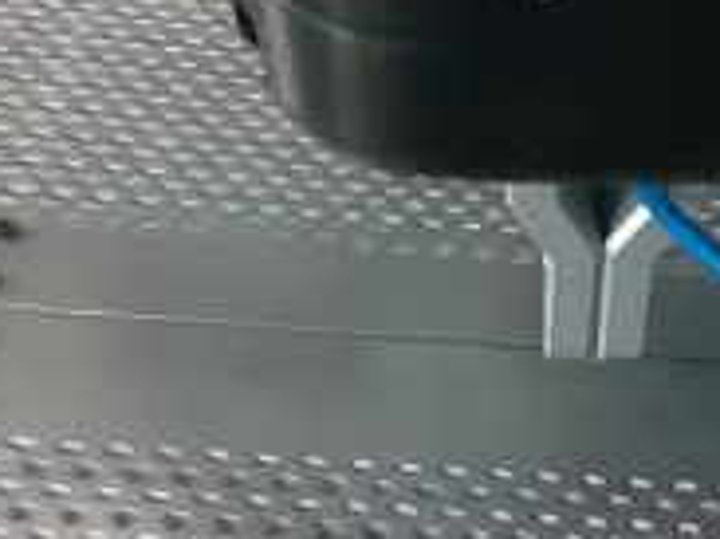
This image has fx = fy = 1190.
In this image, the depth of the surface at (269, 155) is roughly sixty-three centimetres.
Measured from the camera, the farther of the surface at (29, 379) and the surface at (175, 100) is the surface at (175, 100).
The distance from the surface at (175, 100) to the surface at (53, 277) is thirteen centimetres.
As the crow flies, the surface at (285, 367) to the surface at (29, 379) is eleven centimetres.
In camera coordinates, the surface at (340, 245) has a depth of fifty-nine centimetres.
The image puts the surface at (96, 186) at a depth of sixty-one centimetres.
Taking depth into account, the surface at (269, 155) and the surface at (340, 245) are seven centimetres apart.
